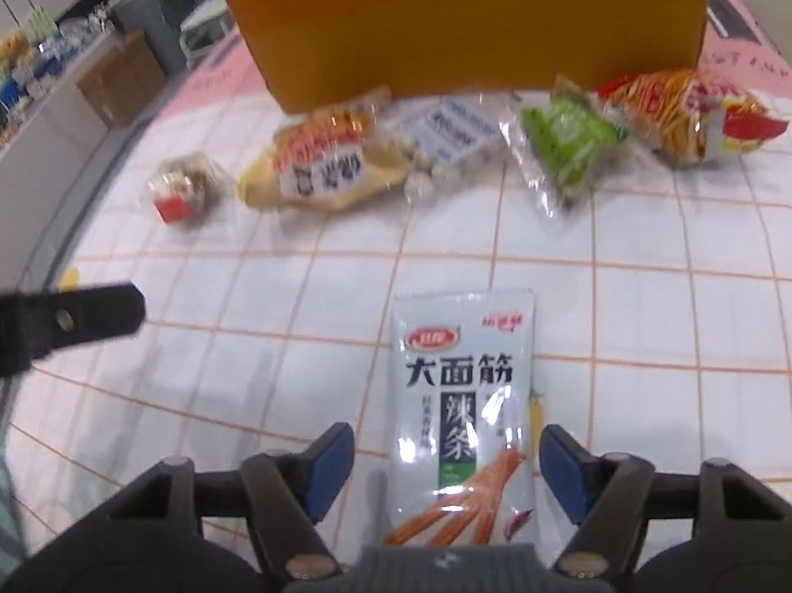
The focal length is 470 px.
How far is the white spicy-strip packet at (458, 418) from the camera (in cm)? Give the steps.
True size ≈ 5.1 cm
Edge pixels: (396, 419), (528, 417)
Apparent size = √((528 − 396)² + (419 − 417)²) = 132 px
Depth = focal length × true size ÷ apparent size = 470 × 5.1 ÷ 132 = 18.2 cm
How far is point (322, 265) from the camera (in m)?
0.237
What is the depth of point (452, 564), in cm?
5.7
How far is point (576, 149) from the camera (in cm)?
19.9
